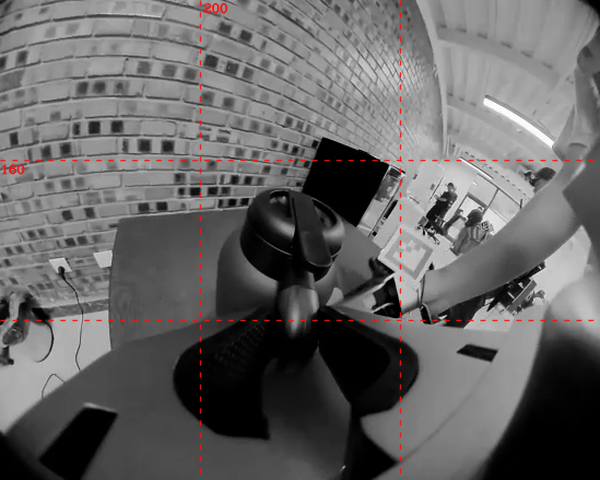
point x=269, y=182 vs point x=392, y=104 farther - point x=392, y=104
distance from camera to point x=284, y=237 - 11 centimeters
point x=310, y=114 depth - 67 centimeters
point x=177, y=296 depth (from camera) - 24 centimeters
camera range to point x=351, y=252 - 55 centimeters
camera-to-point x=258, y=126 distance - 57 centimeters
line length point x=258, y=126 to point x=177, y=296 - 65 centimeters
